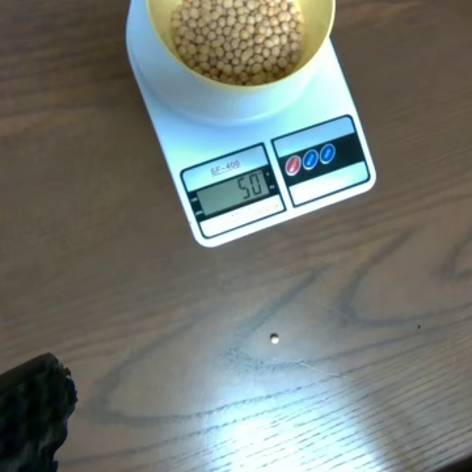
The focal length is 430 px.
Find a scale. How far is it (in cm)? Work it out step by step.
Position in the image: (268, 156)
Opposite edges: (156, 130), (338, 63)
Apparent size = sqrt((338 - 156)^2 + (130 - 63)^2) = 194 px
Real size: about 15.1 cm
Depth = focal length * real size / apparent size = 430 * 15.1 / 194 = 33.5 cm
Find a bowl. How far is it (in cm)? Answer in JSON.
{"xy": [317, 28], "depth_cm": 29.1}
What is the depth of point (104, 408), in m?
0.326
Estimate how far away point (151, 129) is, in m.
0.339
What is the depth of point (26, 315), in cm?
32.2
